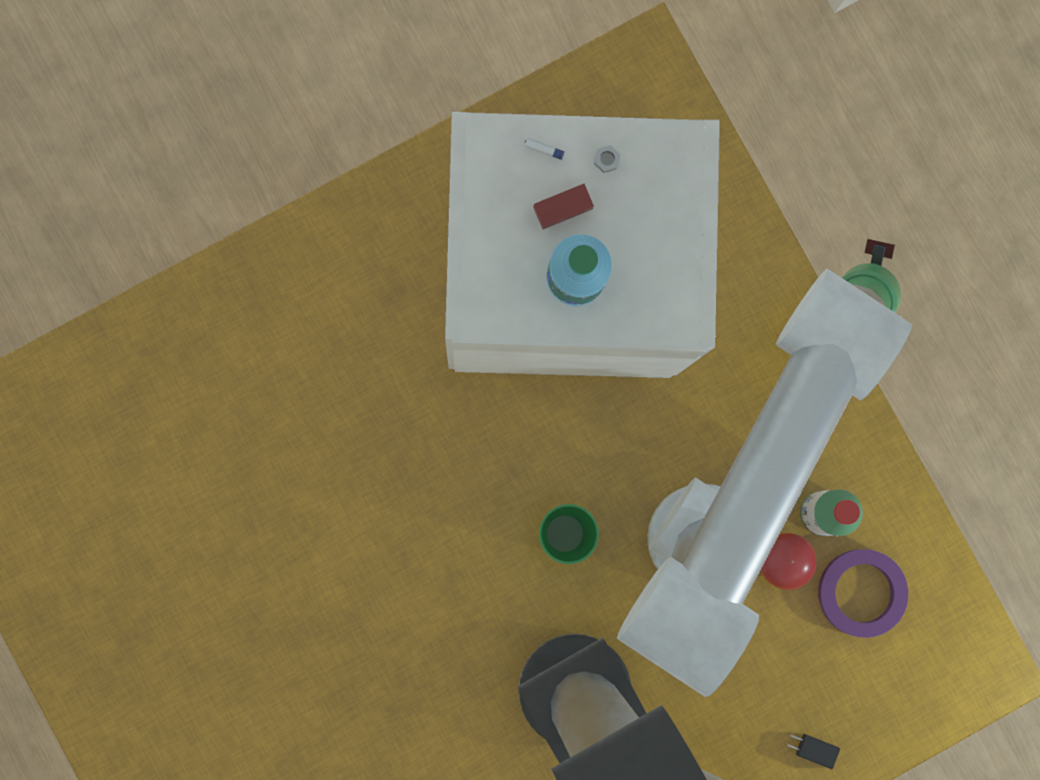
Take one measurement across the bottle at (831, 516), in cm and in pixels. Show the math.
Real size ~ 5.5 cm
Endpoints: (831, 490), (831, 535)
Apparent size = 535 - 490 = 45 px
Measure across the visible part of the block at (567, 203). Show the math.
Real size ~ 6.1 cm
Endpoints: (537, 216), (589, 195)
Apparent size = sqrt((589 - 537)**2 + (216 - 195)**2) = 56 px
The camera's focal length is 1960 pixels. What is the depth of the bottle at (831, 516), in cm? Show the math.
Distance = focal length * real size / apparent size = 1960 * 5.5 / 45 = 239.6 cm
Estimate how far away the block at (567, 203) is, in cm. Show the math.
Distance = focal length * real size / apparent size = 1960 * 6.1 / 56 = 213.5 cm
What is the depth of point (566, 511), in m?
2.49
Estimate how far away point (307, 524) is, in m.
2.52
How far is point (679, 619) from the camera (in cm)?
208.6
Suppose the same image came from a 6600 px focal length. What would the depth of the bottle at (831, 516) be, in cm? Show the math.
Distance = focal length * real size / apparent size = 6600 * 5.5 / 45 = 806.7 cm
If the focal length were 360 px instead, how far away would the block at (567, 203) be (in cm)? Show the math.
Distance = focal length * real size / apparent size = 360 * 6.1 / 56 = 39.2 cm
